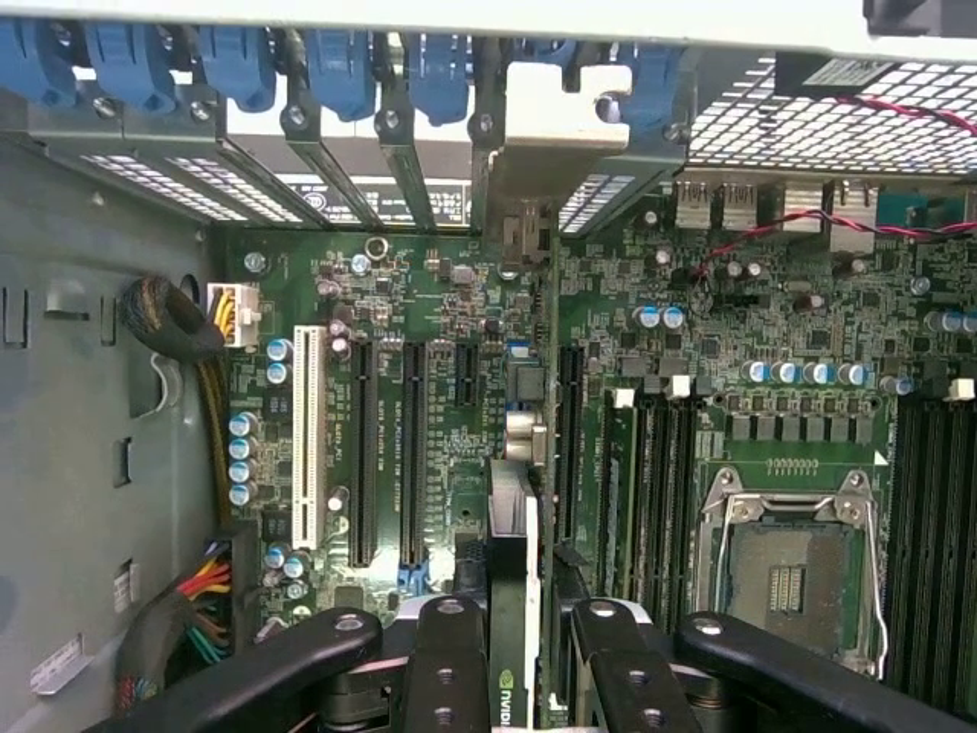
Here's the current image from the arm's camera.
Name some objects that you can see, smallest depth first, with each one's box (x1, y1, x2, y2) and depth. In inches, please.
blue plastic clip: [84, 23, 177, 115]; 4.5 in
blue plastic clip: [200, 26, 276, 113]; 4.5 in
blue plastic clip: [0, 18, 76, 107]; 4.5 in
blue plastic clip: [304, 29, 377, 122]; 4.6 in
blue plastic clip: [516, 38, 577, 70]; 4.7 in
blue plastic clip: [408, 34, 469, 127]; 4.7 in
blue plastic clip: [617, 43, 684, 137]; 4.7 in
black cable bundle: [121, 276, 224, 363]; 6.9 in
black cable bundle: [114, 583, 194, 715]; 7.2 in
white power connector: [206, 283, 261, 348]; 8.6 in
blue plastic clip: [397, 560, 430, 597]; 9.5 in
green motherboard: [224, 217, 977, 673]; 9.7 in

